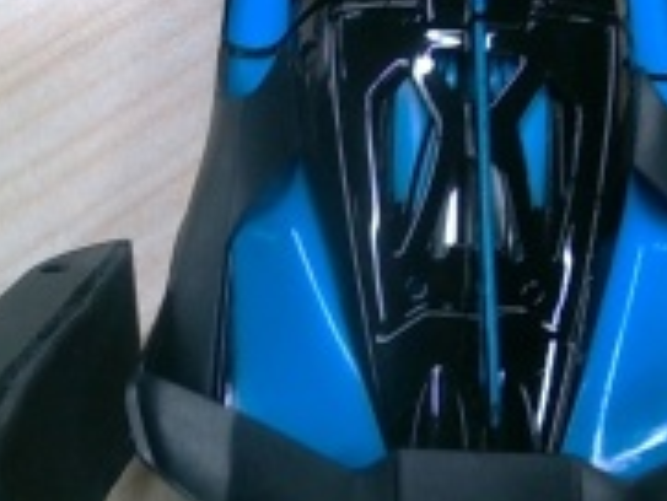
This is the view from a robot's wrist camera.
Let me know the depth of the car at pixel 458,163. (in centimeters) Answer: 7.8 centimeters
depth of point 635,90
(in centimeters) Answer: 8.5 centimeters
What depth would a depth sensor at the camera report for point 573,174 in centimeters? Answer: 7.9 centimeters
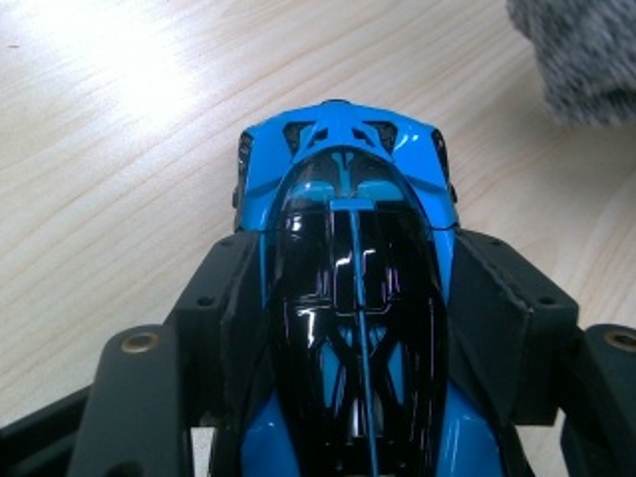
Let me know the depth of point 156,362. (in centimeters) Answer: 6.2 centimeters
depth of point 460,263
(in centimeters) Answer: 9.1 centimeters
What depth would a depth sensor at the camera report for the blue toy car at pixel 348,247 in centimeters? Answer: 9.0 centimeters
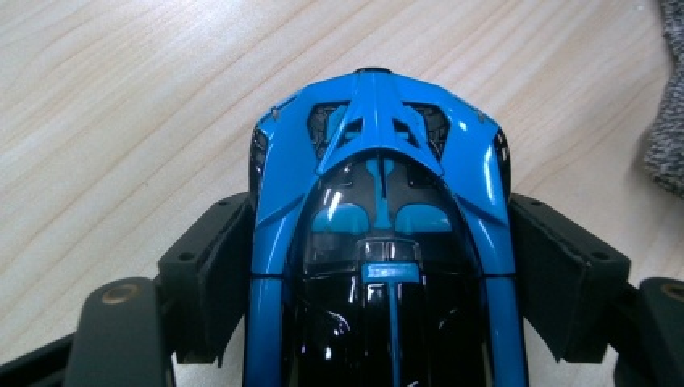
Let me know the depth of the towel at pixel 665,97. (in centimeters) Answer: 12.2 centimeters
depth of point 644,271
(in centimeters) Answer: 10.5 centimeters
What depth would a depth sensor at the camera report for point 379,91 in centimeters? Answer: 8.8 centimeters
